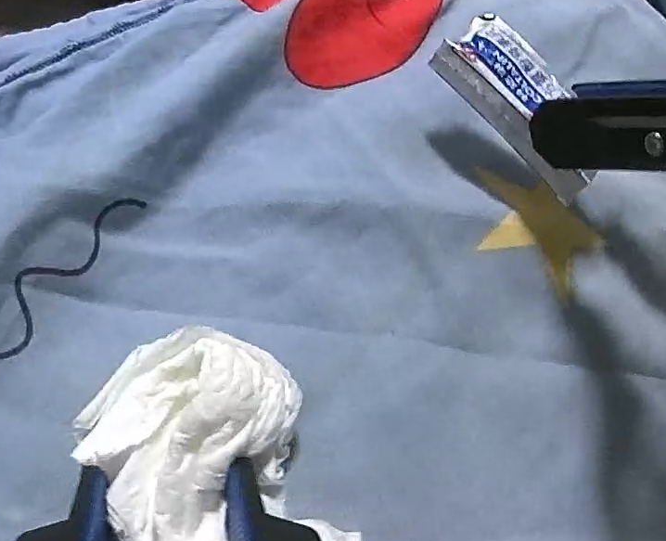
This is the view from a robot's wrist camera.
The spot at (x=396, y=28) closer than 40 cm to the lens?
Yep.
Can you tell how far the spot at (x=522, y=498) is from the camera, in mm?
134 mm.
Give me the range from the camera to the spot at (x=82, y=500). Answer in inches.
3.7 in.
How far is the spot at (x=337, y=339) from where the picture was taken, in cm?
14.0 cm.
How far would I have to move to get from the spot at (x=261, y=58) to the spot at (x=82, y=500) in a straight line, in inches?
5.3 in.
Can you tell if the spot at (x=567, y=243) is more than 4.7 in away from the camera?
Yep.
